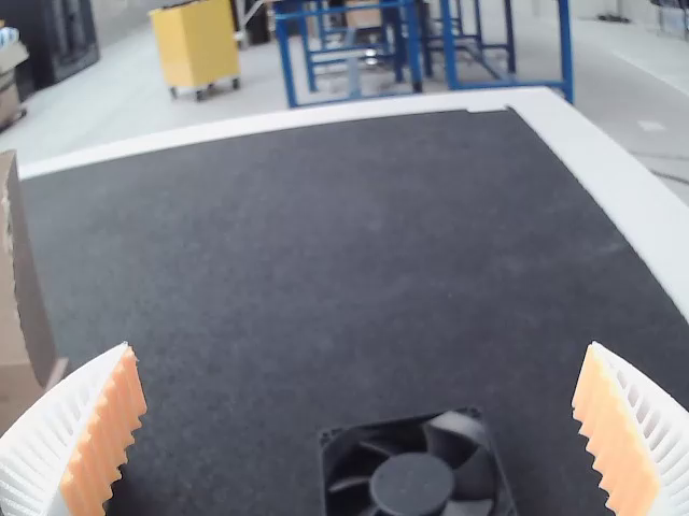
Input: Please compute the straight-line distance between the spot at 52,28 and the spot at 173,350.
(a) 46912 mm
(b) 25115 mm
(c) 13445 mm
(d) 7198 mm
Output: (d)
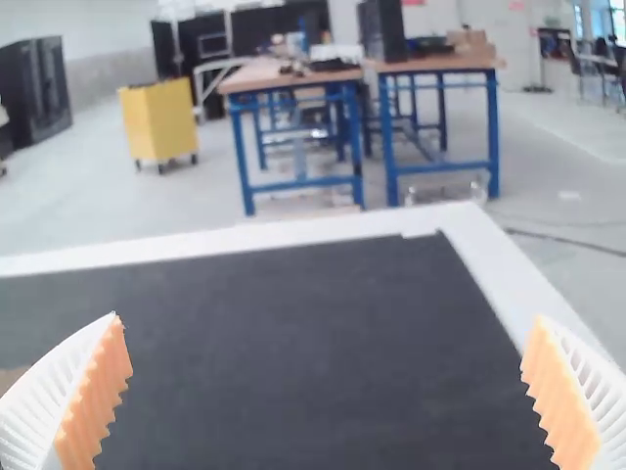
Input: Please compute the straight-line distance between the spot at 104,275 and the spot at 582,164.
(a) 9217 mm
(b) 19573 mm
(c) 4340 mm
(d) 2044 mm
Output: (c)
